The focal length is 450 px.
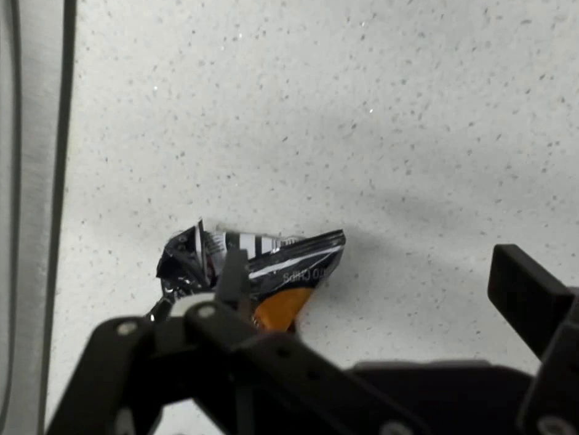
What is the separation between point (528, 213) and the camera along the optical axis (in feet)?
0.843

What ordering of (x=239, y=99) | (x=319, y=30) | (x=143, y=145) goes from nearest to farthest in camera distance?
(x=319, y=30) < (x=239, y=99) < (x=143, y=145)

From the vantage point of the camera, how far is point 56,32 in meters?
0.253

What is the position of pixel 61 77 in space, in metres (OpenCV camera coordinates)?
(-0.135, -0.083, 0.264)

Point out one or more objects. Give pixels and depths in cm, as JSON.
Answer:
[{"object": "crinkled black sachet", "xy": [290, 273], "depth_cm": 23.4}]

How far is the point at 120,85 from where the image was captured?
0.861 feet

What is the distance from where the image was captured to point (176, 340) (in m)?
0.111

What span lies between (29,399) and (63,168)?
0.741 ft

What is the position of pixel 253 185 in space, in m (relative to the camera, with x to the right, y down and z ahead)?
(-0.022, -0.020, 0.276)

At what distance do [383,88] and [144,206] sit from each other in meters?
0.167

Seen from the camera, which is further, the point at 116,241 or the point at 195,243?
the point at 116,241

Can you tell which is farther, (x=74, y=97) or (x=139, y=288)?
(x=139, y=288)

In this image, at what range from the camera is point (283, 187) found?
273 millimetres

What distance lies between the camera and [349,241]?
0.924 feet

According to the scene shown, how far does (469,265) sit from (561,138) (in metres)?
0.087

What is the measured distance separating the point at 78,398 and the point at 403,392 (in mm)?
62

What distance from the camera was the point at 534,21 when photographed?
0.714 ft

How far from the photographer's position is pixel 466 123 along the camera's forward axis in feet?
0.793
